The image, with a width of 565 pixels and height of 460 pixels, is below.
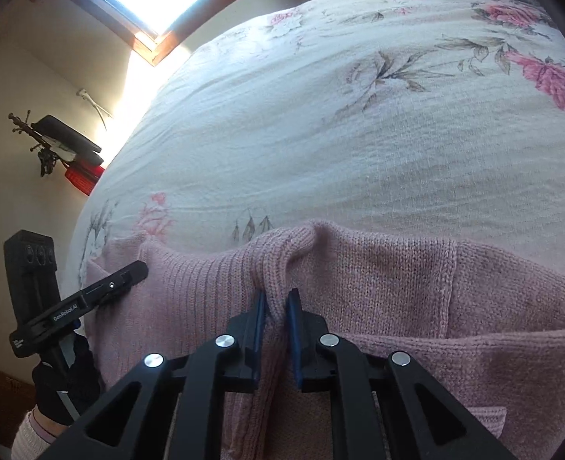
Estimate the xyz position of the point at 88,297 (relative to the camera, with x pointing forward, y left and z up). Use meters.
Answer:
(0.153, 0.176, -0.060)

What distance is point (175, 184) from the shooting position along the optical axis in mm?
256

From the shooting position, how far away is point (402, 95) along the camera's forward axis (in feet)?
0.47

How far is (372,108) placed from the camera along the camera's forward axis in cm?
15.8

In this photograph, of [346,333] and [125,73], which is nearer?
[346,333]

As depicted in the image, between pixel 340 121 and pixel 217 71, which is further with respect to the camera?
pixel 217 71

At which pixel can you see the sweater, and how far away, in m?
(428, 288), 0.090 m

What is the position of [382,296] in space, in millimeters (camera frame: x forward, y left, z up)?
(104, -49, -32)

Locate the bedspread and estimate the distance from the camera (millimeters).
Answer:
[351,128], 162 millimeters

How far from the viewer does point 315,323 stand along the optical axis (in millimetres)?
87

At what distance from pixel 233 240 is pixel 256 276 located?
63 millimetres

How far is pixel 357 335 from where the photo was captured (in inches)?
3.93

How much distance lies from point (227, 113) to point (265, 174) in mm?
157

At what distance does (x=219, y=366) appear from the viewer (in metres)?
0.06

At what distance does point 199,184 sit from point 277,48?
1.083 feet

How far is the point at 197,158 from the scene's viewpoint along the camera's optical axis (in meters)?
0.26

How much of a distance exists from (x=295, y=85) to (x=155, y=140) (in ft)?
0.95

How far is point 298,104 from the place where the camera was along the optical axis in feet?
0.71

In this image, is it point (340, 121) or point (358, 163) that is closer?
point (358, 163)
